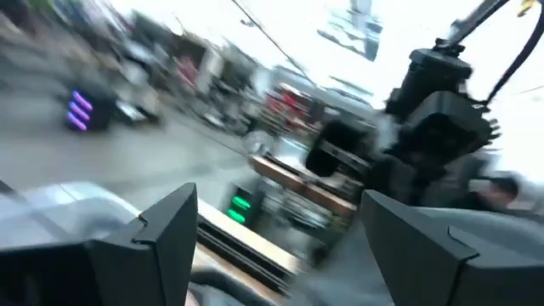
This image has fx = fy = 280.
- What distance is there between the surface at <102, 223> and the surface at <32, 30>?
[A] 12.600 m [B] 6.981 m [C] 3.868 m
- C
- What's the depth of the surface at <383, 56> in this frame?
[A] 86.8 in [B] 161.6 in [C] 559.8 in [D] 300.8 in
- B
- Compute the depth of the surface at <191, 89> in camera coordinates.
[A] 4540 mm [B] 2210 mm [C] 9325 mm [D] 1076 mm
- A
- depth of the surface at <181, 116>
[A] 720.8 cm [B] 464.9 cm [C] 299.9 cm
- B
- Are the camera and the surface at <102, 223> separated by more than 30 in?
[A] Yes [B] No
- B
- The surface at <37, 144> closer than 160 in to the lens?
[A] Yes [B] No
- A
